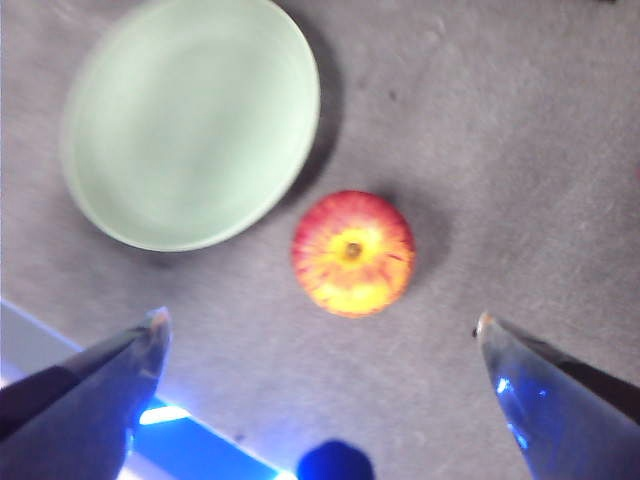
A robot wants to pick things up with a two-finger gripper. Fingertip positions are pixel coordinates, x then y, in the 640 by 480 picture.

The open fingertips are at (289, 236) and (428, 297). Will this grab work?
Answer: Yes

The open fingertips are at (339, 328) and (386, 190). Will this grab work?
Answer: Yes

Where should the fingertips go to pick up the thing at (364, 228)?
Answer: [[314, 316], [402, 195]]

